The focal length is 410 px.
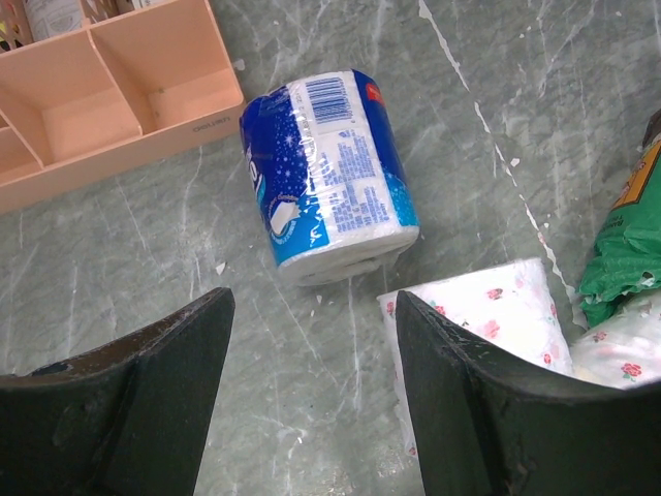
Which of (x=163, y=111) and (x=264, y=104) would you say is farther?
(x=163, y=111)

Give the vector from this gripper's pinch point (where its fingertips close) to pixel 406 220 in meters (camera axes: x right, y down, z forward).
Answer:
(0.045, -0.037, 0.096)

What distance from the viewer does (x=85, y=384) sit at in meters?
0.063

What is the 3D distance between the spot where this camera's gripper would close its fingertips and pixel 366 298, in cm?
18.6

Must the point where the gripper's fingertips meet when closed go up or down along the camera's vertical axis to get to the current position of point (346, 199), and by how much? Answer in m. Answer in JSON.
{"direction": "up", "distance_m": 0.048}

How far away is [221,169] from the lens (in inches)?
13.72

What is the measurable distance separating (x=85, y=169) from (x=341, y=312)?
23.7 centimetres

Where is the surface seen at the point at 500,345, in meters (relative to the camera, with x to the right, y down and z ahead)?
(0.096, 0.053, 0.225)

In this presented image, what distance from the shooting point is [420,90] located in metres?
0.358

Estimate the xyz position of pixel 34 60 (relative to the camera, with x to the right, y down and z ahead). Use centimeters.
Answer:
(-20.6, -13.3, 28.0)

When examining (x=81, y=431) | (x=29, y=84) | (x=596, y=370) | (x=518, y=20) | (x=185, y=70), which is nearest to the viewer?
(x=81, y=431)

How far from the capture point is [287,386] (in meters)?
0.322

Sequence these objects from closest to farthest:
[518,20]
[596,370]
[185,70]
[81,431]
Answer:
[81,431]
[596,370]
[185,70]
[518,20]

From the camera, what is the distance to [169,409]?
0.094 meters

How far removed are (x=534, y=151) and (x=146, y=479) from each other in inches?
14.51

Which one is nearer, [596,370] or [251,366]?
[596,370]

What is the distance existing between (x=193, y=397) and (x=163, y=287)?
24.7cm

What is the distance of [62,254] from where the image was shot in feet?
1.110

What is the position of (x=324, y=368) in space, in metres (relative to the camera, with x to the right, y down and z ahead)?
(-0.004, 0.094, 0.324)

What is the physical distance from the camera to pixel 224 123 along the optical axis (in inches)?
13.07

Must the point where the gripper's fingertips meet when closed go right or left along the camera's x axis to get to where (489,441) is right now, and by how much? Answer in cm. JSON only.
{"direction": "right", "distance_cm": 2.4}

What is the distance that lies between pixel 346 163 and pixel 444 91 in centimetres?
17.6

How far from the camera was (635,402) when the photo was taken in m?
0.037

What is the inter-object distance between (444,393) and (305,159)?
0.179 meters

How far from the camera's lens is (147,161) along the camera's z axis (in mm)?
347

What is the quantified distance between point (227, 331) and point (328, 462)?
0.724ft
